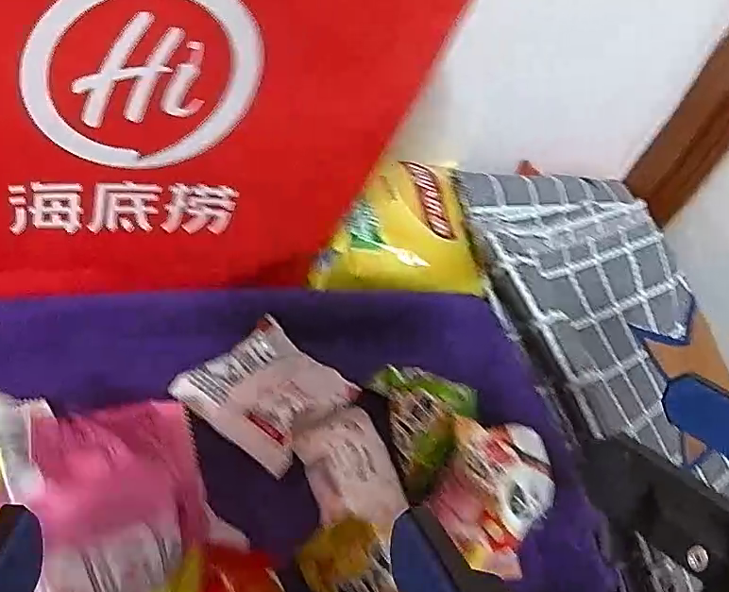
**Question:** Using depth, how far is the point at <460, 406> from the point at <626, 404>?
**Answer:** Roughly 19.5 centimetres.

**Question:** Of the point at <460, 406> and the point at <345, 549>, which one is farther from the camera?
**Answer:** The point at <460, 406>.

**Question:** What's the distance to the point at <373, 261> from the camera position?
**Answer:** Roughly 34.9 centimetres.

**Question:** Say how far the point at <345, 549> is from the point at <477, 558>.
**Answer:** Roughly 7.1 centimetres.

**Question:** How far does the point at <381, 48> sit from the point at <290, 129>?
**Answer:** Roughly 5.0 centimetres.

